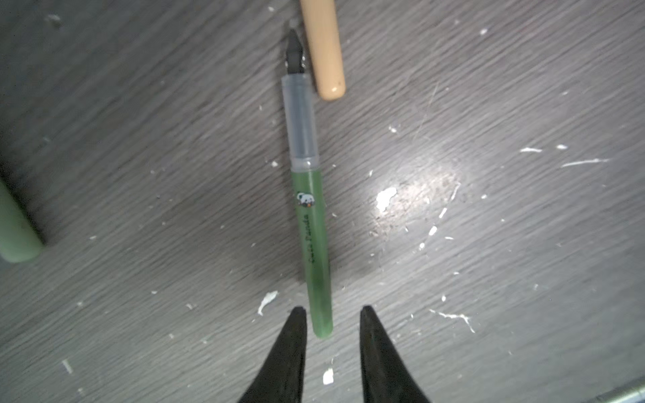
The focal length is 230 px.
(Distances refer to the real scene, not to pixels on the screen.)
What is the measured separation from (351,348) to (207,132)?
12.5 centimetres

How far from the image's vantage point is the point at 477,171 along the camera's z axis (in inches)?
3.89

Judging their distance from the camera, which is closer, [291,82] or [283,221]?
[291,82]

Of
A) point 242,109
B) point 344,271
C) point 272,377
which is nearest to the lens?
point 272,377

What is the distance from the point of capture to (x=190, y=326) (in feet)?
0.379

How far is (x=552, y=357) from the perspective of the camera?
136mm

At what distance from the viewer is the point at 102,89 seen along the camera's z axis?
0.082m

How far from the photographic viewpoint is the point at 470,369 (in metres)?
0.135

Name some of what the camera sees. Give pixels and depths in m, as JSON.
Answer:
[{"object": "glossy dark green pen", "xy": [311, 227], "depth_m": 0.091}]

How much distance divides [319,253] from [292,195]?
0.084 ft

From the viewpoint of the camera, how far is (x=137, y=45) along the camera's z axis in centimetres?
7.8

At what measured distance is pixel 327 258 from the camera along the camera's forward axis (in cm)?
9.9

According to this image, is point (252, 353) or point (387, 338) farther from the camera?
point (252, 353)

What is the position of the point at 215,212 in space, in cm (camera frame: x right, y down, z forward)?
(-5.0, 0.8, 9.8)

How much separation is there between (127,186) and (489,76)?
15.1cm

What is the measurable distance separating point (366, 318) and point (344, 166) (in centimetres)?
5.6

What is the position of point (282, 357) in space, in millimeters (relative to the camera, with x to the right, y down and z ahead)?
(-15, 47, 68)

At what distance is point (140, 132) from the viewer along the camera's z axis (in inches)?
3.41
